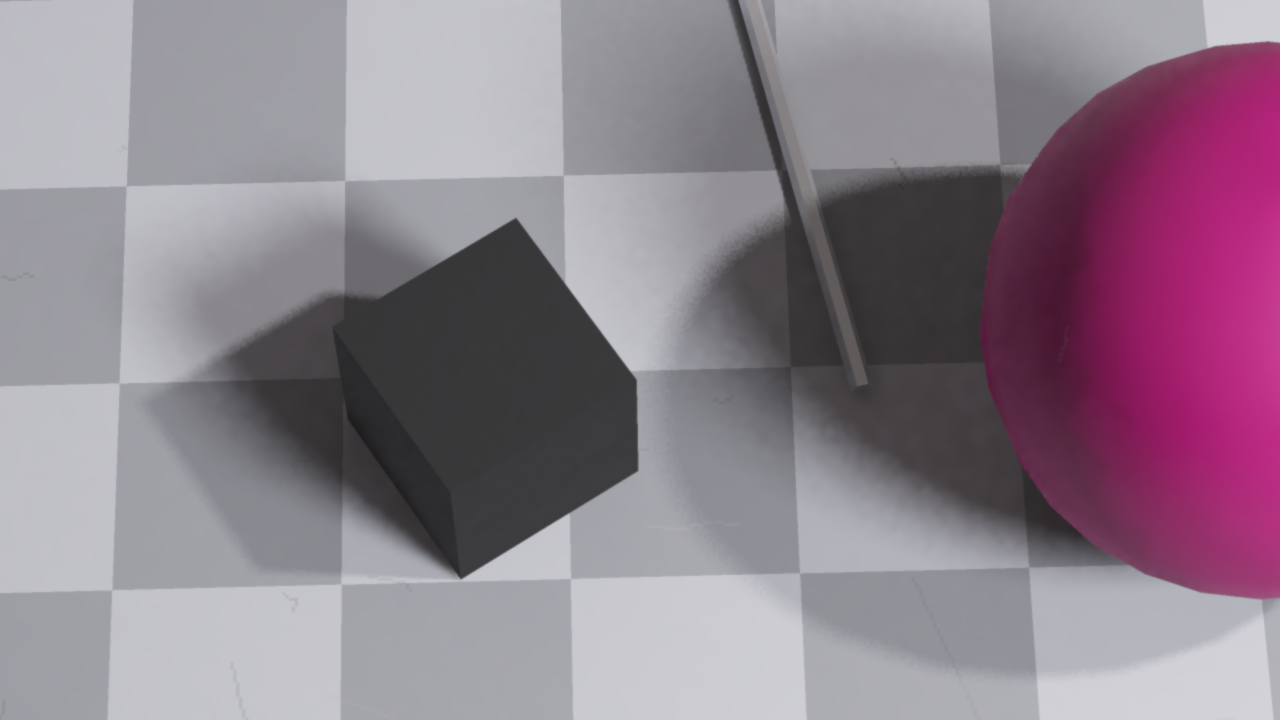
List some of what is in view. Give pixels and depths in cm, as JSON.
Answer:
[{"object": "block", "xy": [488, 397], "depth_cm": 54.3}]

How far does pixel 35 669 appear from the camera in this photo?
0.558 meters

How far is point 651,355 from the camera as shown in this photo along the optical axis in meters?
0.578

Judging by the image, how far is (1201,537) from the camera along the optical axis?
51.7 centimetres

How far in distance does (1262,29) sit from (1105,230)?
3.93 inches

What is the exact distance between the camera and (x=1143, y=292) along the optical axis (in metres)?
0.508

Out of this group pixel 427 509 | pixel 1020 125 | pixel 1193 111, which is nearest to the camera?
pixel 1193 111

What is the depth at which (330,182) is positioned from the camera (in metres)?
0.591

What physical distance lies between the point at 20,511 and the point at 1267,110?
183mm

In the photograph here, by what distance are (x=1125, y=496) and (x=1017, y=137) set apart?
0.090 meters

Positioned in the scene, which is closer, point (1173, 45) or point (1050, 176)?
point (1050, 176)

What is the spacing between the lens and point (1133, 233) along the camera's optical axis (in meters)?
0.510

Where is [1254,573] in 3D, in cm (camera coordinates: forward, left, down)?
(52.3, -7.9, 2.7)

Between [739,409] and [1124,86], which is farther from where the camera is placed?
[739,409]

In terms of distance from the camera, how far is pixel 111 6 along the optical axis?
1.982ft

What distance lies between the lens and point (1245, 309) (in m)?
0.503

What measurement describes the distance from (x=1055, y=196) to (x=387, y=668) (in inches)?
4.50

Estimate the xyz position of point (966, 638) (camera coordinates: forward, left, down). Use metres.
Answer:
(0.559, -0.045, 0.038)
